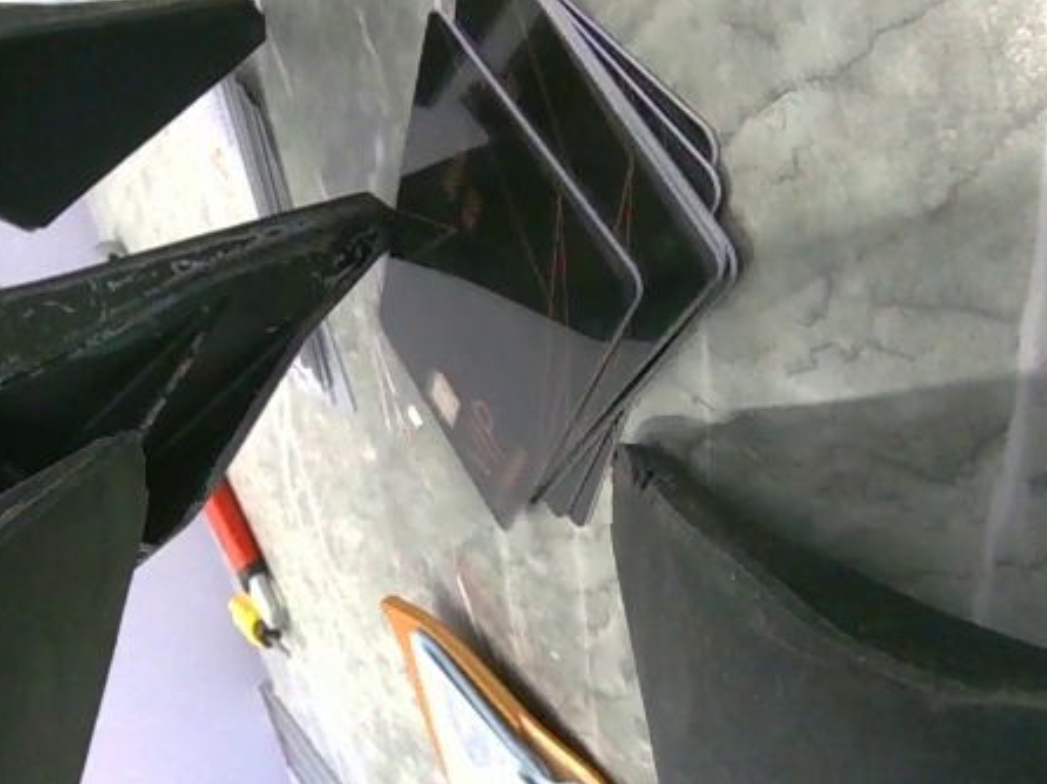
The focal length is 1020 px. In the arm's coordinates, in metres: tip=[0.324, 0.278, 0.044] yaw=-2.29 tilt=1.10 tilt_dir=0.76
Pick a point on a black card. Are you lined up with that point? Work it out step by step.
Black card: at (510, 275)
Spot straight below the gripper: (555, 386)
Error right in the picture ≈ -0.013 m
Error up in the picture ≈ 0.012 m
Picture right, in the arm's axes = (cos(yaw), sin(yaw)) = (cos(-2.29), sin(-2.29)) = (-0.659, -0.752)
Picture up, in the arm's axes = (-sin(yaw), cos(yaw)) = (0.752, -0.659)
Move = error right * picture right + error up * picture up = -0.013 * (-0.659, -0.752) + 0.012 * (0.752, -0.659) = (0.018, 0.002) m
Goal = tip + move = (0.324, 0.278) + (0.018, 0.002) = (0.342, 0.280) m
Distance to move = sqrt(0.018^2 + 0.002^2) = 0.018 m
Lined up (within 0.02 m)? 0.018 < 0.02, so yes
